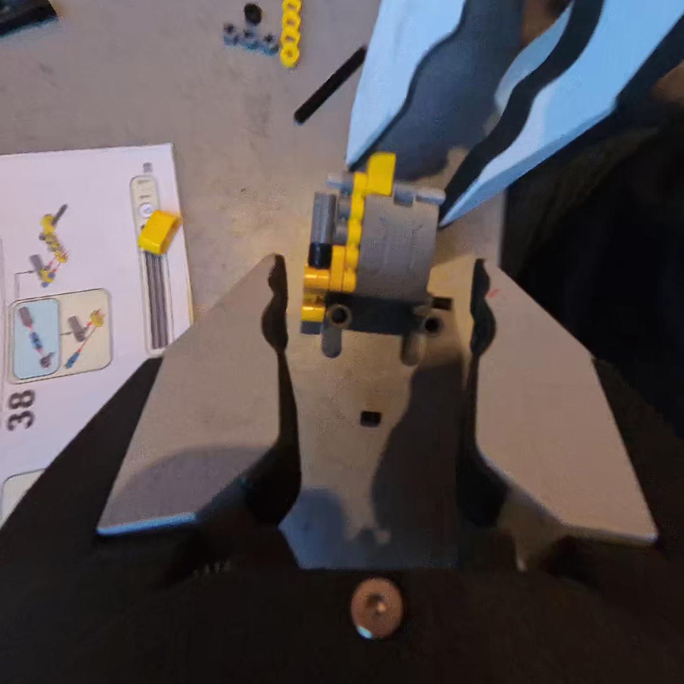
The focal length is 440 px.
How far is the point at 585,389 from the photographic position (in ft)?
0.265

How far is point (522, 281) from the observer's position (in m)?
0.301

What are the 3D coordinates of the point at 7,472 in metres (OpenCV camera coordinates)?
(-0.101, 0.039, 0.149)

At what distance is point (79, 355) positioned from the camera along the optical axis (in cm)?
15.9

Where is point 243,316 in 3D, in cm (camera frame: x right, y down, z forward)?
(-2.2, -0.7, 10.5)

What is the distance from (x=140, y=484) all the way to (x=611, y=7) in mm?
153

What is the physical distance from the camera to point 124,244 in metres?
0.166

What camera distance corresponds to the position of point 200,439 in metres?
0.078

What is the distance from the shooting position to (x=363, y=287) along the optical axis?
0.462 feet

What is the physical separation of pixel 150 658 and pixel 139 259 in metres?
0.142

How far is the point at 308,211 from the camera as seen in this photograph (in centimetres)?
17.5

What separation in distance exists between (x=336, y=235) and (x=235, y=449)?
8.3 cm

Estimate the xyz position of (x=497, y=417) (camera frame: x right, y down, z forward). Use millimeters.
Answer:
(28, 13, 77)

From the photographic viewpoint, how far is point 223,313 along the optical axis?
0.106 meters

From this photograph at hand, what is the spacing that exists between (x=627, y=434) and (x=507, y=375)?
0.022 meters

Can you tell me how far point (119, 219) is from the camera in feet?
0.549

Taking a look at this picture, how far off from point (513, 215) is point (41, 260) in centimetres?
29.0
